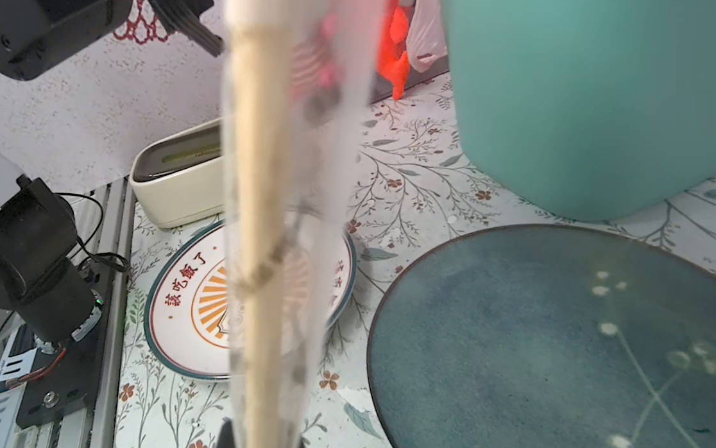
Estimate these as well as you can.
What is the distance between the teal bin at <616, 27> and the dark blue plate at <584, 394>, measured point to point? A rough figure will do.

Taking depth into account, the teal bin at <616, 27> and the dark blue plate at <584, 394> are 8in apart.

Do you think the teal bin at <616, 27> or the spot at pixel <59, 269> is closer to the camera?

Between the teal bin at <616, 27> and the spot at pixel <59, 269>, the one more in the foreground is the teal bin at <616, 27>.

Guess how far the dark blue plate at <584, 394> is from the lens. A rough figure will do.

In camera coordinates, the dark blue plate at <584, 394> has a depth of 11in.

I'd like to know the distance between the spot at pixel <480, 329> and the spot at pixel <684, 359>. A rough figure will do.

Going straight from the spot at pixel <480, 329> to the spot at pixel <684, 359> covers 4in.

